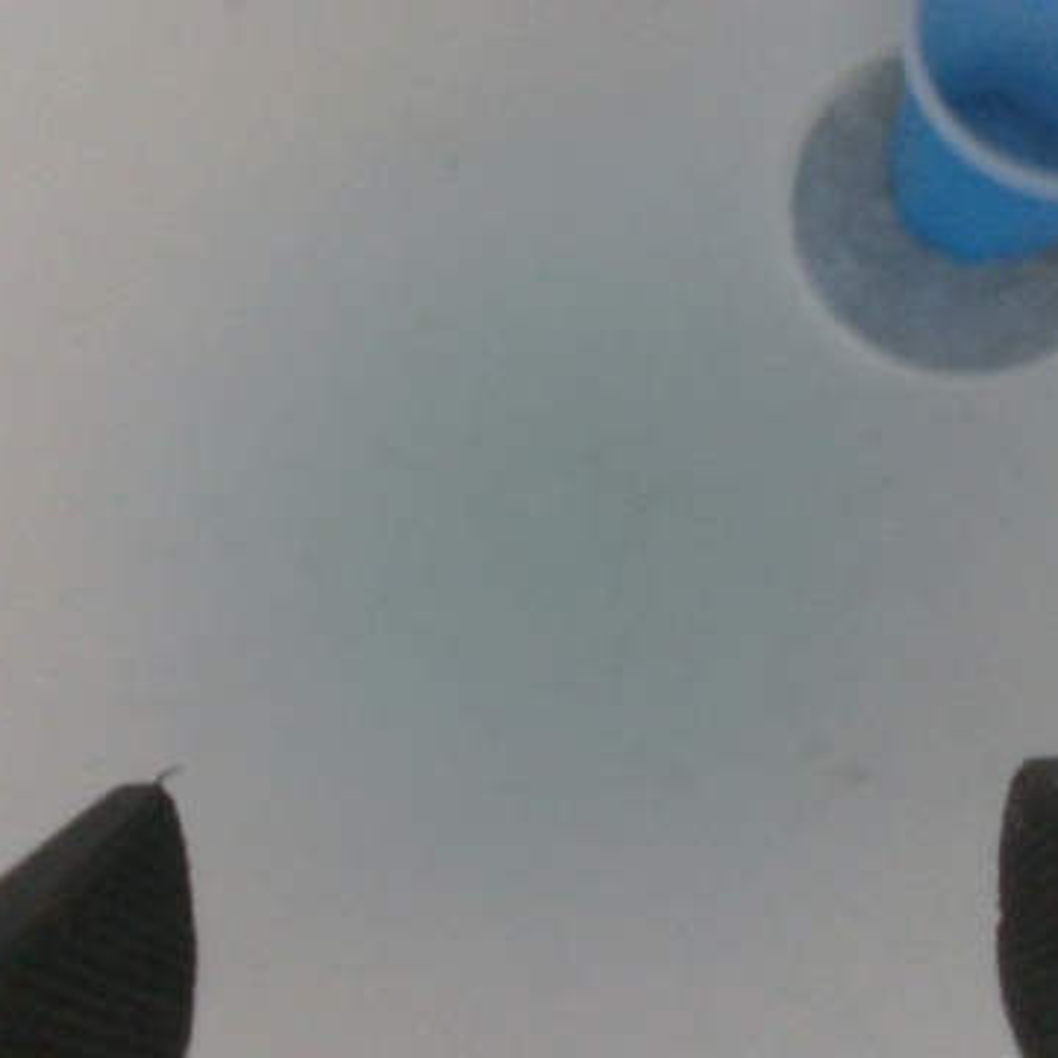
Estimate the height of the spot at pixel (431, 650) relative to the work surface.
~0.000 metres
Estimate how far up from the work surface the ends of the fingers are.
~0.214 metres
